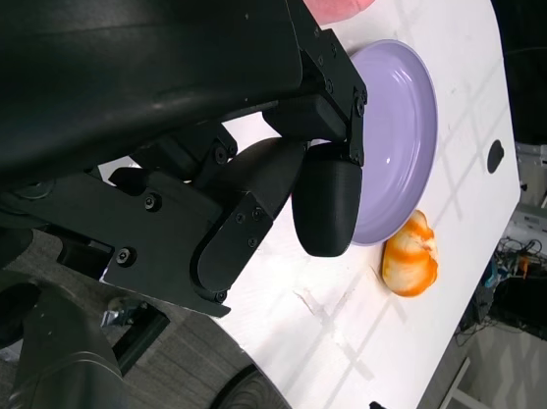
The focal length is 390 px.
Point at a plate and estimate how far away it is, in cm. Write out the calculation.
Location: (400, 111)
Edges: (394, 40), (395, 231)
Apparent size = √((395 - 394)² + (231 - 40)²) = 191 px
Real size ≈ 20.4 cm
Distance from the camera = focal length · real size / apparent size = 390 · 20.4 / 191 = 41.7 cm
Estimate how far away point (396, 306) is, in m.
0.53
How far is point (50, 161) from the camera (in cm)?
5.6
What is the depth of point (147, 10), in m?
0.06
